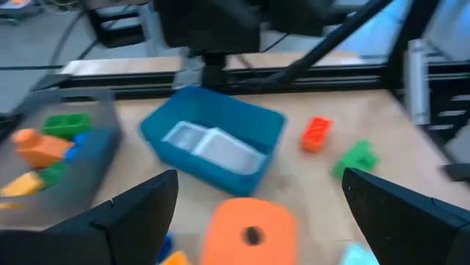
Measured horizontally, which is nearer the right border of the photo: the yellow block at column 26, row 185 or the orange dotted foam die at column 317, row 131?
The orange dotted foam die
With y growing downward, would a filter keeping objects whose y is greater than the y of the orange dotted foam die at column 317, row 131 keep the yellow block at column 26, row 185?
Yes
Is this statement false or true: the orange dotted foam die at column 317, row 131 is not to the right of the yellow block at column 26, row 185?
False
